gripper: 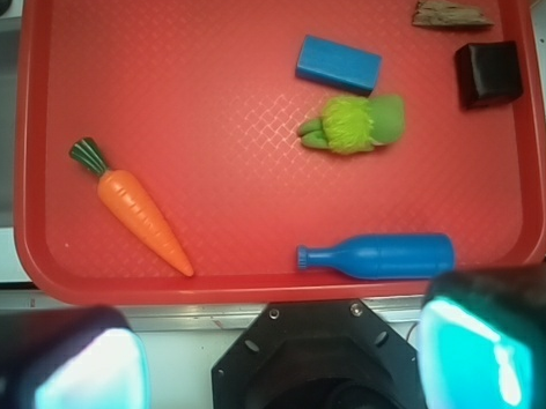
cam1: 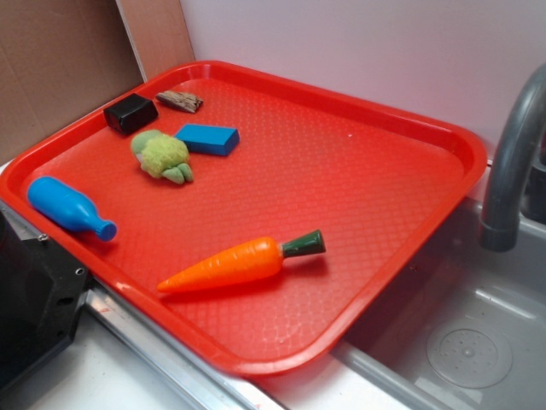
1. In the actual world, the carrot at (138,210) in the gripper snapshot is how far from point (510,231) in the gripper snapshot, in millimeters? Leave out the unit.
308
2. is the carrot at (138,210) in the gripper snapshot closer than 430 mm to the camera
Yes
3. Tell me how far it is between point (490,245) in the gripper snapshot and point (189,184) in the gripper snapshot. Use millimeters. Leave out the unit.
257
